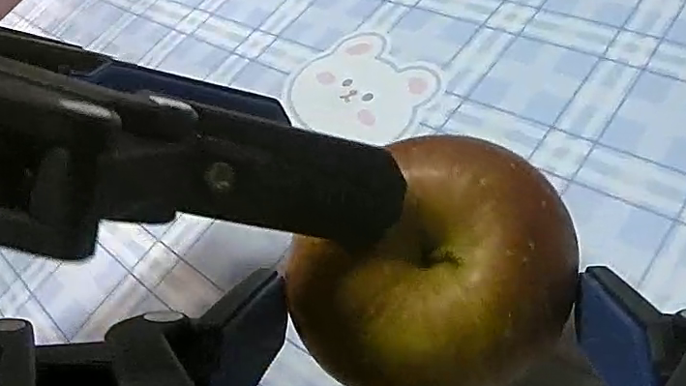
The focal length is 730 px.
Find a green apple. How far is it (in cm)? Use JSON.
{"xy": [461, 297], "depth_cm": 12.7}
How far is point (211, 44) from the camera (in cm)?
31.4
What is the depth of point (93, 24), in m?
0.366
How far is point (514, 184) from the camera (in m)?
0.138
